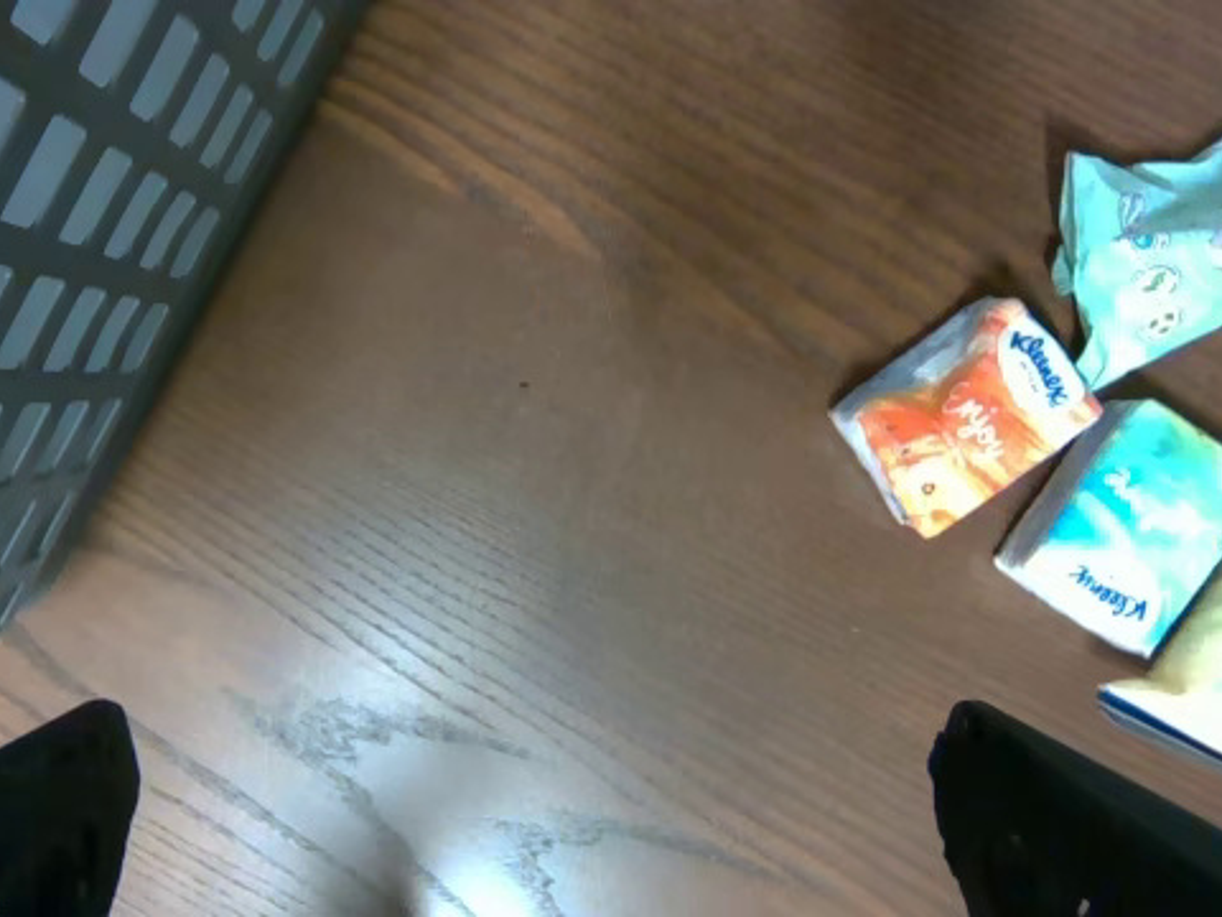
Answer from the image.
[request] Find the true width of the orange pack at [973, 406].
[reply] Looks like 2.9 in.
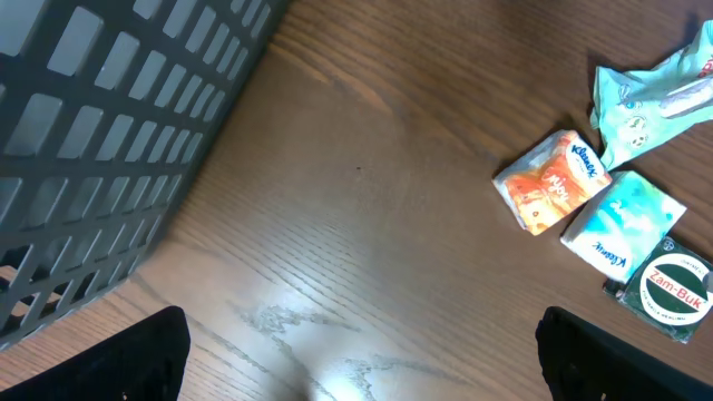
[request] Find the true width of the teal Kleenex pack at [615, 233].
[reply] Looks like 2.9 in.
